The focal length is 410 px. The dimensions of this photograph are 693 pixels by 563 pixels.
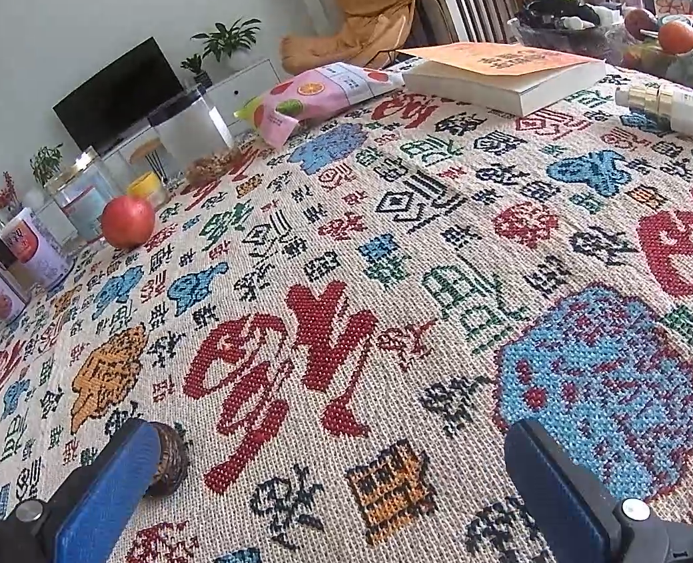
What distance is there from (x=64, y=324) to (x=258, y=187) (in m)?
0.270

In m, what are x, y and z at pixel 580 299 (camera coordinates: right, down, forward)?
(0.113, 0.007, 0.175)

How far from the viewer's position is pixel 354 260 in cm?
26.3

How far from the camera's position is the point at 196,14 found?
2280mm

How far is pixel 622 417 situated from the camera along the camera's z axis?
0.419 feet

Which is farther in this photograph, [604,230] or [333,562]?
[604,230]

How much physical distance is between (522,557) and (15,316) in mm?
703

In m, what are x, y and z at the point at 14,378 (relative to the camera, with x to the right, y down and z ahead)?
(-0.391, 0.109, 0.356)

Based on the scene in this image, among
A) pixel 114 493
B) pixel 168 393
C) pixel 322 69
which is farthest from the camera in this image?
pixel 322 69

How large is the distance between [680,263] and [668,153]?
4.72 inches

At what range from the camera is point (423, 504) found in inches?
5.40

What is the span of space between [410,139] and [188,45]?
9.094 ft

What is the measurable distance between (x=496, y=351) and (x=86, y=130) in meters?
3.117

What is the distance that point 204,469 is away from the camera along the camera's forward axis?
0.185 m

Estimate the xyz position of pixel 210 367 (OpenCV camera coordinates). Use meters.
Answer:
(-0.084, 0.053, 0.240)

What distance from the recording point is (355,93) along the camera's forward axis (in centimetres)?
48.0

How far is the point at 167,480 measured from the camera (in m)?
0.179

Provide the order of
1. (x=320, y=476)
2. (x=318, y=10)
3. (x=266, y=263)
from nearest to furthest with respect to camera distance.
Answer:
(x=320, y=476), (x=266, y=263), (x=318, y=10)

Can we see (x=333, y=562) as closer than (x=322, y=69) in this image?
Yes

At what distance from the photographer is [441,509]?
0.133 metres

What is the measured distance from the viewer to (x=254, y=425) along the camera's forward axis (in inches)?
7.69

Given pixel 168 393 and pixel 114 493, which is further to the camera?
pixel 168 393

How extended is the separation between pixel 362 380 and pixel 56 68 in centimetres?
320.8
